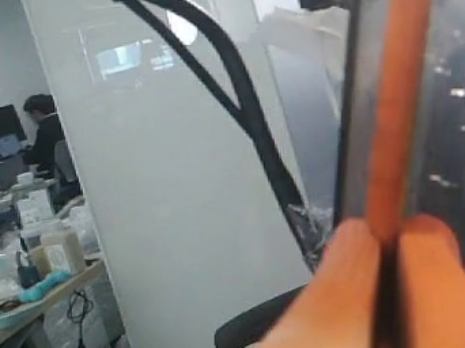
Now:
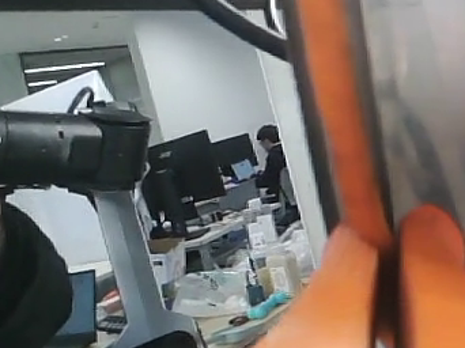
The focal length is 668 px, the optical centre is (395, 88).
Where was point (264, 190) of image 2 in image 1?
[34, 167]
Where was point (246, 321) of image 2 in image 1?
[18, 305]
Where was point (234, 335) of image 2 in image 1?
[3, 320]
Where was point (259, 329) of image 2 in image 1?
[33, 312]
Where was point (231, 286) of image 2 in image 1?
out of view
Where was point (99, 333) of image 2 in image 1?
out of view
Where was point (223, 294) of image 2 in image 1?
out of view
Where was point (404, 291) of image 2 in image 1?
on the gripper
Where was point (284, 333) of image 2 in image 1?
on the gripper
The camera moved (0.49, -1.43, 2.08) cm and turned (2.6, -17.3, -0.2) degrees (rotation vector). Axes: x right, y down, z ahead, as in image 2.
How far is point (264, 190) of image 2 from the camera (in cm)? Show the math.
Same point in image 1: (34, 167)
Lens distortion: small
Without the rotation = (34, 167) rotated by (-2.6, 17.3, 0.2) degrees = (263, 187)
Parallax in y = 187 - 190 = -3 px, too small to triangulate
Depth by eye: about 309.7 cm
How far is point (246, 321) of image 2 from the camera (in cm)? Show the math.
Same point in image 1: (18, 305)
Lens distortion: too large to triangulate
Depth by eye: about 161.5 cm
